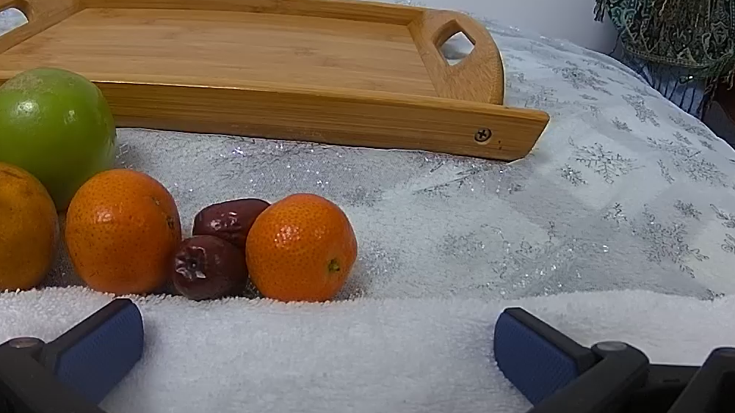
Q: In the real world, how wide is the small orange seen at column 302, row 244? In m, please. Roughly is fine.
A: 0.03 m
